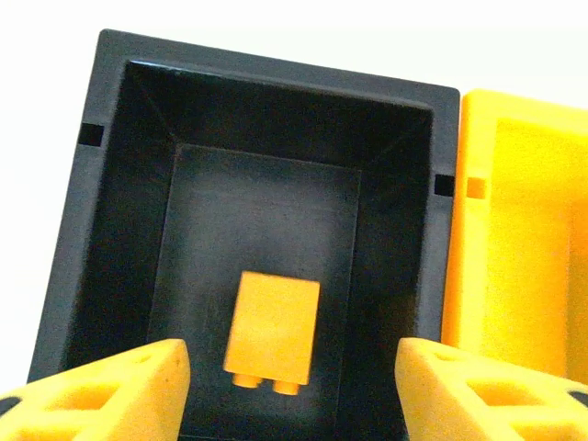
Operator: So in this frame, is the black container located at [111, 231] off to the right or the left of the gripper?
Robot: left
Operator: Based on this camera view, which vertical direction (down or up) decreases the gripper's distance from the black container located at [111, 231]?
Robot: up
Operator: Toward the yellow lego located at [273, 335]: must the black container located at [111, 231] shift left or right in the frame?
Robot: right
